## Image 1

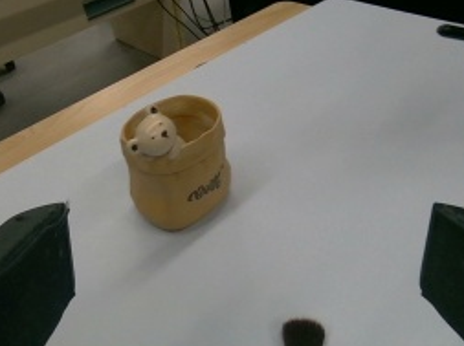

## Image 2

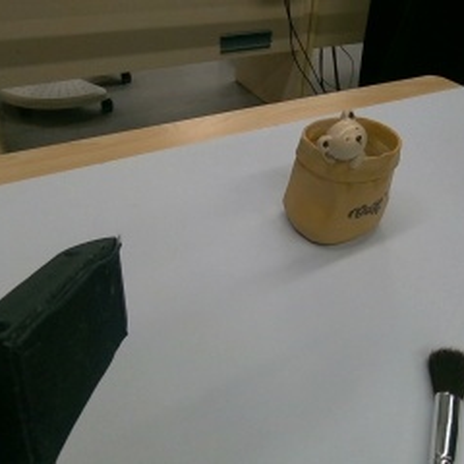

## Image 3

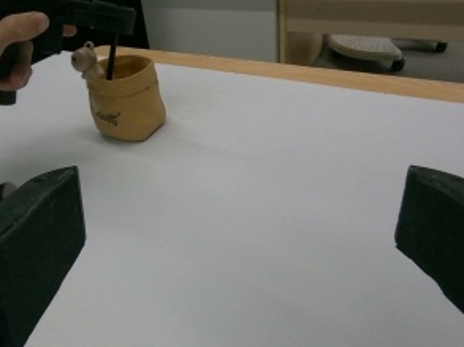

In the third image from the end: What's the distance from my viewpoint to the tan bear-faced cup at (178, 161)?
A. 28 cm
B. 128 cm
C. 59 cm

A

